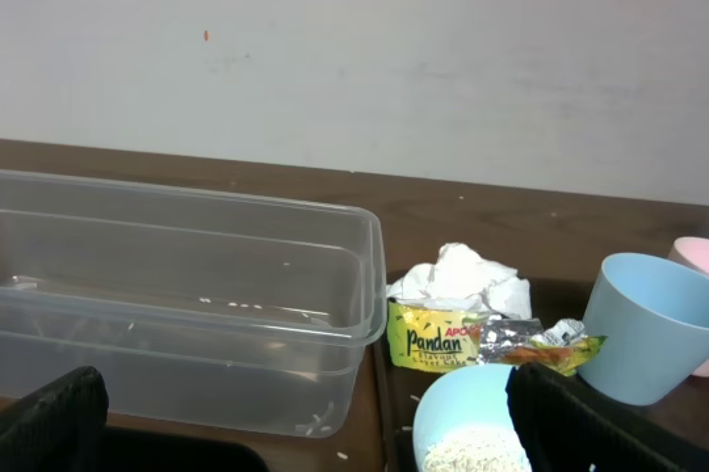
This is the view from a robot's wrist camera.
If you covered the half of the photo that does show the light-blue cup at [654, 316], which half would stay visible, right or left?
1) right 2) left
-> 2
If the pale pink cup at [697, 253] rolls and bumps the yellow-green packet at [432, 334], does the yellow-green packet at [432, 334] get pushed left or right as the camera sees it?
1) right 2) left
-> 2
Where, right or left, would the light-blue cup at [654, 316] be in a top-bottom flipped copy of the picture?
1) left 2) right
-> 2
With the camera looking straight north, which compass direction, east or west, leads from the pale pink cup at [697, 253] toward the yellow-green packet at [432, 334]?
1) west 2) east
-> 1
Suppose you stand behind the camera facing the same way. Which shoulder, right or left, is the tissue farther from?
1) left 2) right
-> 1
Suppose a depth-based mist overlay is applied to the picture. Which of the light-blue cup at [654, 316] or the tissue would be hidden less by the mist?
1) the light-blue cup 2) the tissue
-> 1
